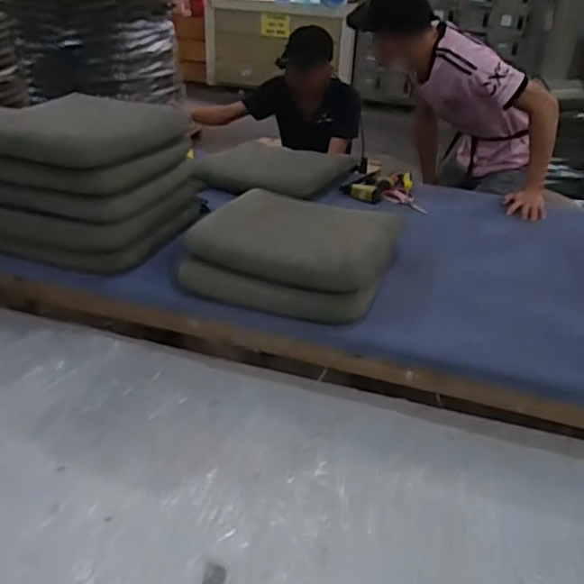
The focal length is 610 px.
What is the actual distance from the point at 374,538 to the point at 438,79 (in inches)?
54.42

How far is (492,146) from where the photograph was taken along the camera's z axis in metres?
2.109

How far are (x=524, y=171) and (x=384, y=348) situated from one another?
1057mm

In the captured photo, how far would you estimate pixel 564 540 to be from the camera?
1005 mm

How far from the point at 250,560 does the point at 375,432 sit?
1.260ft

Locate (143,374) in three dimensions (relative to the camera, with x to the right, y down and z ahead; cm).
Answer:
(-32.8, 18.3, 134.5)

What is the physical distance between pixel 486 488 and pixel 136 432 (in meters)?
0.673

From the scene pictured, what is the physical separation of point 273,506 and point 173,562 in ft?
0.626

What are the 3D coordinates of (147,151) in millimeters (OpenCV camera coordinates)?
(-333, -323, 1401)

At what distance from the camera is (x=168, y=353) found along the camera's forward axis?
142.3 cm

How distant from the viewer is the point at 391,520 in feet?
3.402

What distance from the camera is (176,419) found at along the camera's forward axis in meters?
1.251

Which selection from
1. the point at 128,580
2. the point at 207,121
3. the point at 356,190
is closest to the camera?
the point at 128,580

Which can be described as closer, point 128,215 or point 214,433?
point 214,433

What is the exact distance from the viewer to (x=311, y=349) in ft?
4.407

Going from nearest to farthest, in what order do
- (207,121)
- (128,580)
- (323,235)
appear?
(128,580) < (323,235) < (207,121)

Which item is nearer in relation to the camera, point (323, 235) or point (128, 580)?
point (128, 580)

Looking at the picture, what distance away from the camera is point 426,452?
1.181 m

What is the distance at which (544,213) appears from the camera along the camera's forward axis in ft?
6.021

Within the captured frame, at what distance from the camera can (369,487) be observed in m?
1.103

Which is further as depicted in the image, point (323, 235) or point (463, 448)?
point (323, 235)

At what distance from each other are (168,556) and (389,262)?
0.812 metres

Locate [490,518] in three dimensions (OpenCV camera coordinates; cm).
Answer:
(33.9, 38.7, 103.8)
